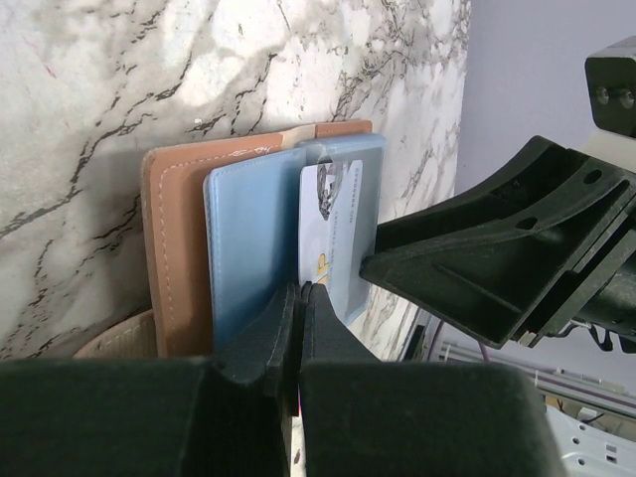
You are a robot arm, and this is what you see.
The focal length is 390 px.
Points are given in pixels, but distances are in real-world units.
A straight line from the spot at (x=259, y=364) to the spot at (x=11, y=205) would be 6 cm long.
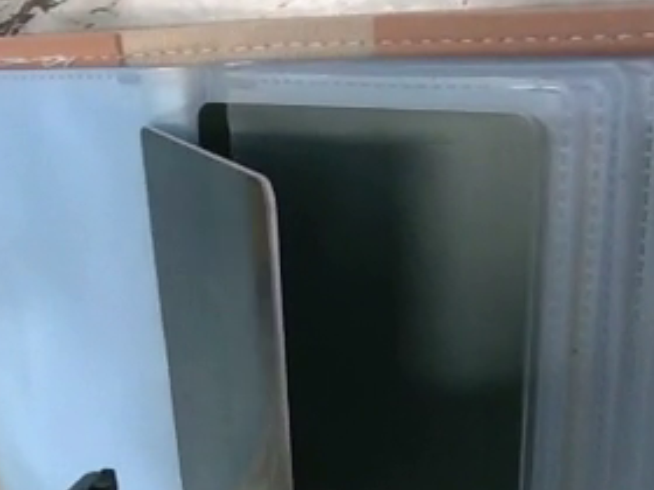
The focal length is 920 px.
A straight line from the spot at (x=395, y=236) to the spot at (x=122, y=155) would be 6 cm long.
